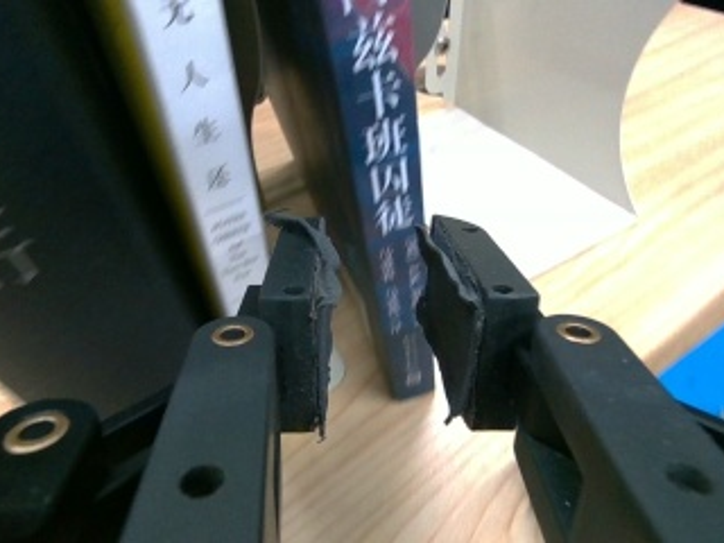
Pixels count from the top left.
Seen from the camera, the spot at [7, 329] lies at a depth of 0.082 m.
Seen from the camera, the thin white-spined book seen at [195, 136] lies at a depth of 0.087 m.
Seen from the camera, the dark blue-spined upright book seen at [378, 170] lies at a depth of 0.107 m.
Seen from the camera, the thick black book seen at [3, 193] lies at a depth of 0.068 m.
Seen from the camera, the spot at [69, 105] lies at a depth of 0.069 m.
